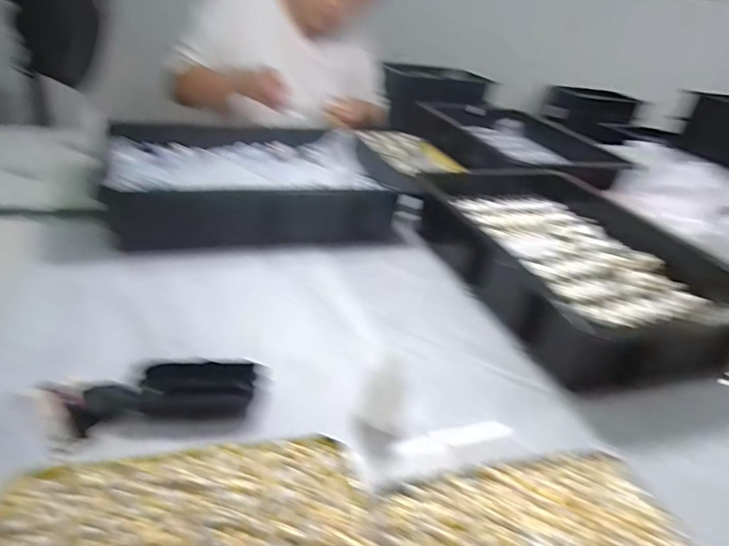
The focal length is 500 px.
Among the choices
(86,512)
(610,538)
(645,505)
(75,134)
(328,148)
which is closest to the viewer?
(86,512)

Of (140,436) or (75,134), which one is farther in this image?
(75,134)

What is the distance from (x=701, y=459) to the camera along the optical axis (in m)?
0.501

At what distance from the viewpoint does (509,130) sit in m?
1.288

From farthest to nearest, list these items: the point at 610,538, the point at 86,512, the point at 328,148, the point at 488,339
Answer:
1. the point at 328,148
2. the point at 488,339
3. the point at 610,538
4. the point at 86,512

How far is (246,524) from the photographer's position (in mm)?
326

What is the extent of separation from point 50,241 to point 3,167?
352 millimetres

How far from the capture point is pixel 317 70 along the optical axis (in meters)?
1.169

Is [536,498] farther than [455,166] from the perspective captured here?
No

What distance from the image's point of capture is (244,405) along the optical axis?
436mm

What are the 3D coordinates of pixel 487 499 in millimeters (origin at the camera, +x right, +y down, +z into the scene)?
(93, 172, 381)

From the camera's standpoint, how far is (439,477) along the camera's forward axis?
1.314 feet

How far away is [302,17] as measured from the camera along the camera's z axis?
1.071 meters

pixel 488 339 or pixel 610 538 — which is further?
pixel 488 339

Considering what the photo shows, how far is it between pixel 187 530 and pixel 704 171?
1.107 metres

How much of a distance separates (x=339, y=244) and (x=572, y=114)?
2.181m

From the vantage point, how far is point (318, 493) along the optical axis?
0.364 metres

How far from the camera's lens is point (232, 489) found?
347 mm

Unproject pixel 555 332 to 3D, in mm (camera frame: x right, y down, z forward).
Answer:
(203, 63, 539)

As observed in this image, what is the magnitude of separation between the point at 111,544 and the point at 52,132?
91.0 cm

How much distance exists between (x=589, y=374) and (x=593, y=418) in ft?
0.148

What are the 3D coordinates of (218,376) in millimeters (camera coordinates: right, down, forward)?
(-132, 94, 444)

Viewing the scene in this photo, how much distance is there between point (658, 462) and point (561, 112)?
233.4 centimetres
